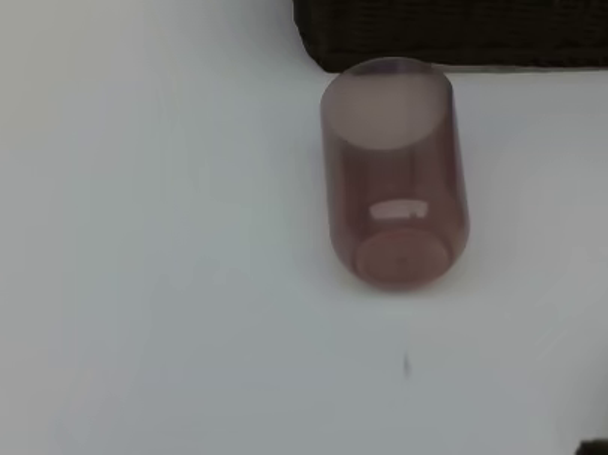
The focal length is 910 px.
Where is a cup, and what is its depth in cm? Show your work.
Pixel: (394, 174)
Endpoints: (384, 58), (405, 289)
Size in pixels = √((405 − 384)² + (289 − 58)²) = 232 px
True size ≈ 11.1 cm
Depth = focal length × true size ÷ size in pixels = 910 × 11.1 ÷ 232 = 43.5 cm
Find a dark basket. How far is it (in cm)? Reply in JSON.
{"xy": [464, 9], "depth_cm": 46.3}
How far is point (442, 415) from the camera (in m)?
0.384
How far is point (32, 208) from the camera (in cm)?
46.0
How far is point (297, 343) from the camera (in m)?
0.408
